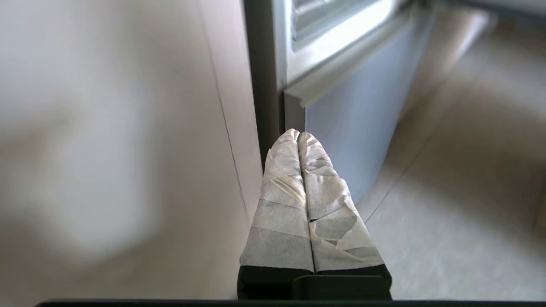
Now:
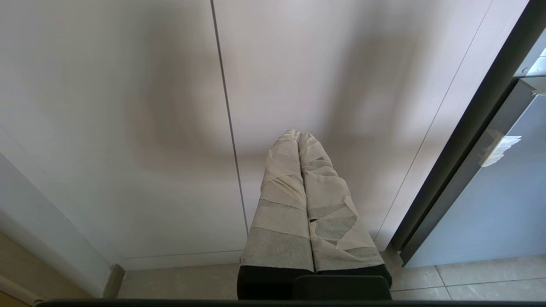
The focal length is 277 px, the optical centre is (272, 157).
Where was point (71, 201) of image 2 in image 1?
out of view
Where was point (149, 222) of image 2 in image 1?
out of view
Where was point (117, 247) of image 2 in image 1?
out of view
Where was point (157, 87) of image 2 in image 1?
out of view
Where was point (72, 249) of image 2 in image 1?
out of view
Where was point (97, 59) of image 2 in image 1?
out of view
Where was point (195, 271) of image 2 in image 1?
out of view
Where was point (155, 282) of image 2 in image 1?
out of view
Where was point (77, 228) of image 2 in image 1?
out of view
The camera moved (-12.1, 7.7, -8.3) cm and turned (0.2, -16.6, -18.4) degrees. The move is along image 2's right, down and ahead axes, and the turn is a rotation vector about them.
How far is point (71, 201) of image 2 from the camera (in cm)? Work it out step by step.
Match in image 1: out of view, so can't triangulate
Depth by eye ≈ 65.6 cm
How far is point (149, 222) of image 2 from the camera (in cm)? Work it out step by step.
Match in image 1: out of view, so can't triangulate
Depth by eye ≈ 76.2 cm
